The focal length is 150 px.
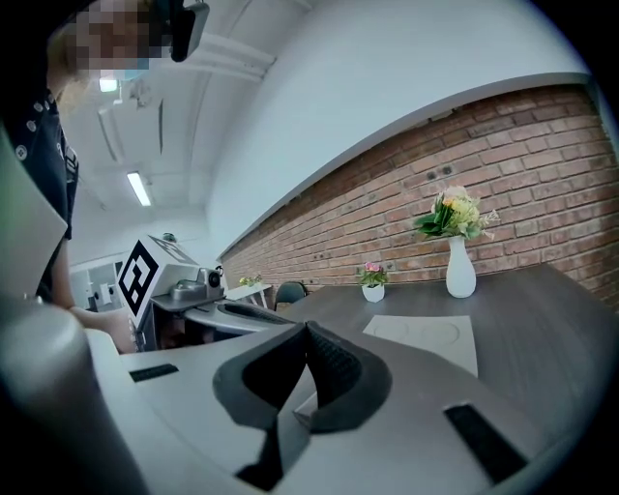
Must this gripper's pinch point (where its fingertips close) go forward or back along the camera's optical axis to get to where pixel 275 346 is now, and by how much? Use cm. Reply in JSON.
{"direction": "back", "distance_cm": 3.4}

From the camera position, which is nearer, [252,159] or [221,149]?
[252,159]

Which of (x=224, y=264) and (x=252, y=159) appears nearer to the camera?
(x=252, y=159)

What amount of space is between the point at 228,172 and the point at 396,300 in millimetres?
2014

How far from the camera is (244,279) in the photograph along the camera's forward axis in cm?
149.0

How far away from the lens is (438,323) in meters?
0.235

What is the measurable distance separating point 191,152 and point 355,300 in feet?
8.489

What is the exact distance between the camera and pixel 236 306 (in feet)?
0.492

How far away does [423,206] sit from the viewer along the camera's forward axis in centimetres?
50.5

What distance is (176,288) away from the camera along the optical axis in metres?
0.106

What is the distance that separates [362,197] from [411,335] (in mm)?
631

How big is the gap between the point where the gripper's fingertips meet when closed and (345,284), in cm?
80.1

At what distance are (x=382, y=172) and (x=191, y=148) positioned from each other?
2352mm

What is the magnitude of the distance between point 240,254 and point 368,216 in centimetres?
194.1

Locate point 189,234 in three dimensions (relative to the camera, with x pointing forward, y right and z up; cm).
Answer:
(249.3, -248.7, 31.7)

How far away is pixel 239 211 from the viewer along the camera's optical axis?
4.735 ft

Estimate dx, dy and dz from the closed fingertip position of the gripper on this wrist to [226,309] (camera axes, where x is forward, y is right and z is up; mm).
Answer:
(33, -83, -12)

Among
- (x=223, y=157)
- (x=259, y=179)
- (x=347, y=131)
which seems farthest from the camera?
(x=223, y=157)

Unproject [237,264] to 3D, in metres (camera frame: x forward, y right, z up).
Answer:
(2.264, -1.204, -0.241)

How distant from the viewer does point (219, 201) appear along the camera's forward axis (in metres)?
1.918

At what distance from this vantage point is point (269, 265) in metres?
1.473

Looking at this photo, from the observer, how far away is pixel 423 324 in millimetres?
256

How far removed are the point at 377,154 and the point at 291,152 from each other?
0.499m

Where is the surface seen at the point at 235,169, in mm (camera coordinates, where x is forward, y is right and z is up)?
(1380, -817, 877)

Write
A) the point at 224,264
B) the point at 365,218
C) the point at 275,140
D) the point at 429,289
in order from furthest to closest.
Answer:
the point at 224,264, the point at 275,140, the point at 365,218, the point at 429,289

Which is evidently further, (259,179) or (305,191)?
(259,179)

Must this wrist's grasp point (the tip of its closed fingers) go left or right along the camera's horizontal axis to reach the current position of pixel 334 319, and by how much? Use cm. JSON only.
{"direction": "right", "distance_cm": 9.5}
